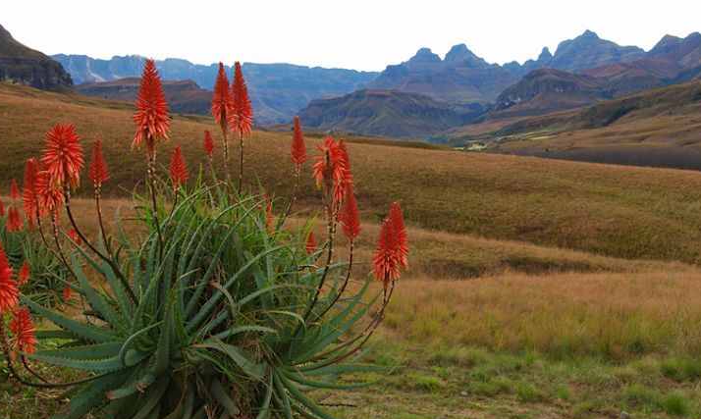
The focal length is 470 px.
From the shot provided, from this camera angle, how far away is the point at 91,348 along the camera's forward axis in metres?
2.94

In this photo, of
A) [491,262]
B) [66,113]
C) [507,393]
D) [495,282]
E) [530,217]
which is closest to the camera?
[507,393]

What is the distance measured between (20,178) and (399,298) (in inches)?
1239

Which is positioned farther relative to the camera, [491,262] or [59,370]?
[491,262]

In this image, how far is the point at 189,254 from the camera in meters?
3.51

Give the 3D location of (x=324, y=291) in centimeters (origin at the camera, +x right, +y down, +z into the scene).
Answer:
(-27, 86, 495)

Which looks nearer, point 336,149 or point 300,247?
point 336,149

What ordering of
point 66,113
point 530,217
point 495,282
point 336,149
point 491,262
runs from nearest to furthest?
1. point 336,149
2. point 495,282
3. point 491,262
4. point 530,217
5. point 66,113

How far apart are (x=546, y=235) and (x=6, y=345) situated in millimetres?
30027

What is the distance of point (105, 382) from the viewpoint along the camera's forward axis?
2.92 meters

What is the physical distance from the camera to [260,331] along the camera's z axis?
3242mm

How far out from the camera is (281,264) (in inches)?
150

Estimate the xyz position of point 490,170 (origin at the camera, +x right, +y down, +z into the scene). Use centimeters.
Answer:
(1227, -345, 4155)

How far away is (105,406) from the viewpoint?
319 centimetres

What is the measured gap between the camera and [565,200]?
113 ft

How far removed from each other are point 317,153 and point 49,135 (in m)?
41.2

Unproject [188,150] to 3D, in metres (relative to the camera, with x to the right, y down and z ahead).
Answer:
(-13.05, -4.76, 38.43)

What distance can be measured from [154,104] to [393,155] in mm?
43667

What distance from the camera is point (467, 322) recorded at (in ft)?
34.2

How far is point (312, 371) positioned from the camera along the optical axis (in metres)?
3.47

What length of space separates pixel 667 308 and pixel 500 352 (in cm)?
526

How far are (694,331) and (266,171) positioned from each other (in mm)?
31277

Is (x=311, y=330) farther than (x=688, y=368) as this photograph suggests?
No
